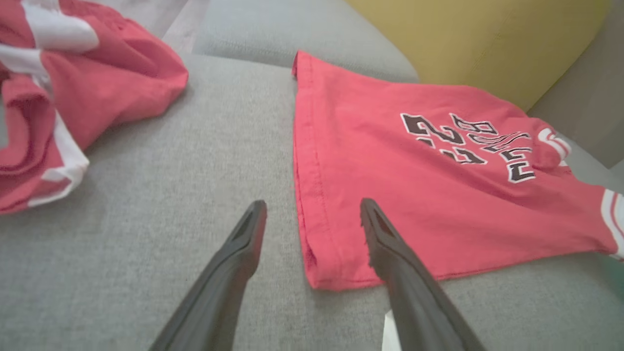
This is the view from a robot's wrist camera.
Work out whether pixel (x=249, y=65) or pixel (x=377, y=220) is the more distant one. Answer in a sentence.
Looking at pixel (x=249, y=65) and pixel (x=377, y=220), the one further back is pixel (x=249, y=65).
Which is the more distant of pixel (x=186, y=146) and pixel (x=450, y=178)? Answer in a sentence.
Ranking pixel (x=186, y=146) and pixel (x=450, y=178) by depth, the farther comes out as pixel (x=450, y=178).
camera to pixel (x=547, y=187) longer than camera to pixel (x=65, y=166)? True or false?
true
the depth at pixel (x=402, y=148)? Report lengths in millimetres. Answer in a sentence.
Looking through the camera, pixel (x=402, y=148) is about 242 millimetres away.
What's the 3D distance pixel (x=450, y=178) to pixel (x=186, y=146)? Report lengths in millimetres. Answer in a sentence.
The distance from pixel (x=450, y=178) to pixel (x=186, y=146) is 238 millimetres.
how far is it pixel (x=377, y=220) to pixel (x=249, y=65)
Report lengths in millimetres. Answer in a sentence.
The direct distance between pixel (x=377, y=220) and pixel (x=249, y=65) works out to 303 millimetres.
